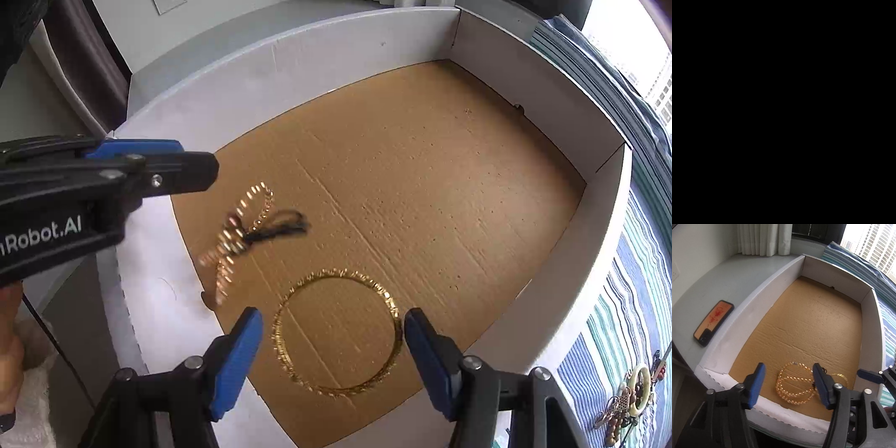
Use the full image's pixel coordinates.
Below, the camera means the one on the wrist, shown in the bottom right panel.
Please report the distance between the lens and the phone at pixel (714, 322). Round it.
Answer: 26cm
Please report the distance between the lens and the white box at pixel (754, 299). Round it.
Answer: 19cm
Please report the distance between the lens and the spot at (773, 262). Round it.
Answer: 45cm
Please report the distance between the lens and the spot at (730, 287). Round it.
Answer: 35cm
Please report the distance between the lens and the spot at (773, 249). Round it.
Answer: 46cm
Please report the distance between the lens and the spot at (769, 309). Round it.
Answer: 29cm
